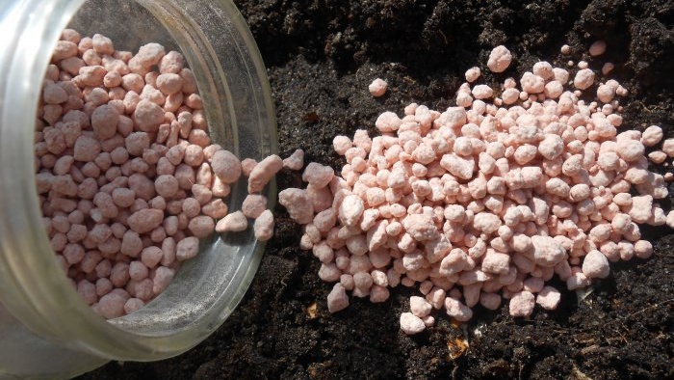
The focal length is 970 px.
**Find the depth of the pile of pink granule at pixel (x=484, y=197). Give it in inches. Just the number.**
8.0

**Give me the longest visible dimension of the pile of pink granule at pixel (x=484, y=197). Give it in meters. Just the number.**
0.080

